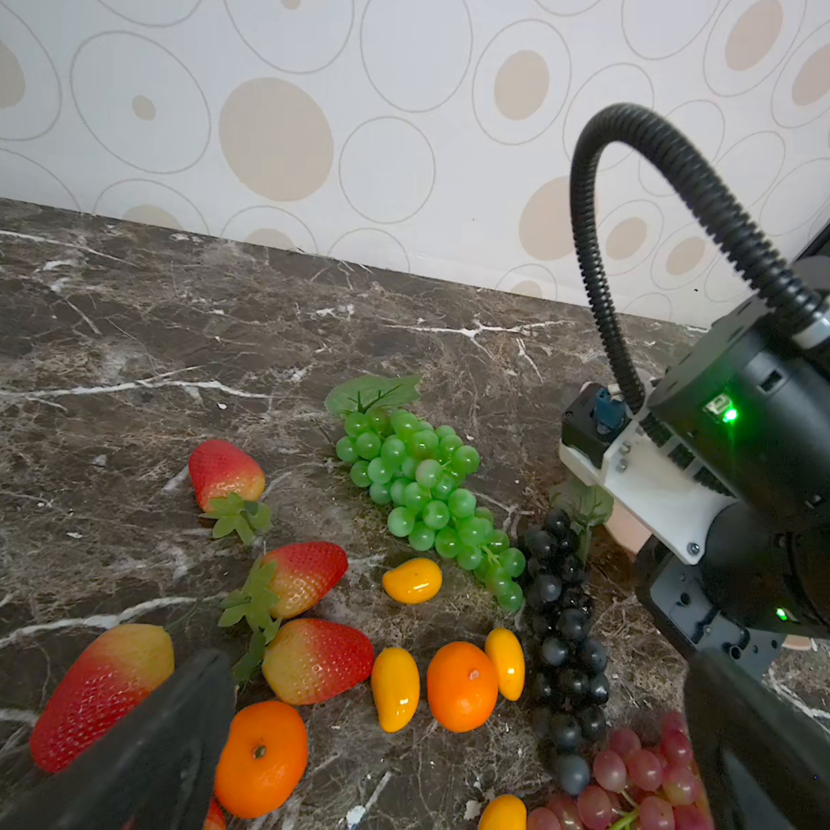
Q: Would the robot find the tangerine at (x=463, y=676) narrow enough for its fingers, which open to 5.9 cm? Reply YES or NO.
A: YES
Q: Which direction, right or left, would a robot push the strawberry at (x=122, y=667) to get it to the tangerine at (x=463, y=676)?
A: Right
